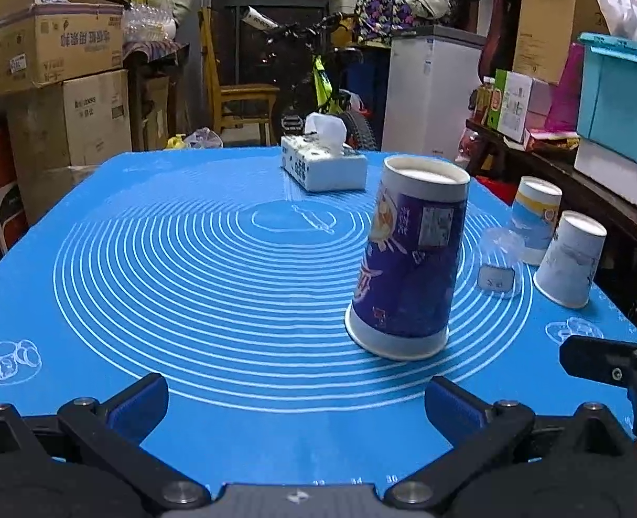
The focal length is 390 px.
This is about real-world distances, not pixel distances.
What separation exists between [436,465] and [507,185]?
131.5 cm

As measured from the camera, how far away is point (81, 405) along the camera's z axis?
0.082 metres

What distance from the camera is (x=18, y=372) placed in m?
0.214

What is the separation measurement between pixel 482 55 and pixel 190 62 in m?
1.570

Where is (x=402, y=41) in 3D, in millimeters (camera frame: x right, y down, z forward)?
(435, -1109, 1742)

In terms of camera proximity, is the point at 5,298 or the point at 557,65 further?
the point at 557,65

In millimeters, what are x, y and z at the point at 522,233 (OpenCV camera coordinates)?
(235, -33, 408)

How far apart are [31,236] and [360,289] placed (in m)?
0.409

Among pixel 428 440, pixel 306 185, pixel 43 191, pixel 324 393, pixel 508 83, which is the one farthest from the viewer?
pixel 508 83

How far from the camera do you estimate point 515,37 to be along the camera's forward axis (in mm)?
1129

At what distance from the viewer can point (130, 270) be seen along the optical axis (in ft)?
1.136

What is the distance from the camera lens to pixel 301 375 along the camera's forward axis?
24.9cm

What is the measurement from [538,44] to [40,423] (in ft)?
4.582

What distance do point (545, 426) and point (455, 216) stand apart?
0.165 meters

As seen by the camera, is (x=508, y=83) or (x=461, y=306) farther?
(x=508, y=83)

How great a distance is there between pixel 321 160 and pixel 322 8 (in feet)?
9.759

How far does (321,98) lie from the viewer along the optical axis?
1.467 meters

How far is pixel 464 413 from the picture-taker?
0.108m

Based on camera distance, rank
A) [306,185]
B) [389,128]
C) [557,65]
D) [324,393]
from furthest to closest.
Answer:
[389,128]
[557,65]
[306,185]
[324,393]

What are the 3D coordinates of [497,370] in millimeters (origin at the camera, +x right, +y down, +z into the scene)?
(134, 80, 261)

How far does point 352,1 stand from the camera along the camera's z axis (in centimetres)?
235.1

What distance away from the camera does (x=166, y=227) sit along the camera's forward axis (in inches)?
16.81

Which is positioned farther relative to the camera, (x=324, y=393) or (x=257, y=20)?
(x=257, y=20)
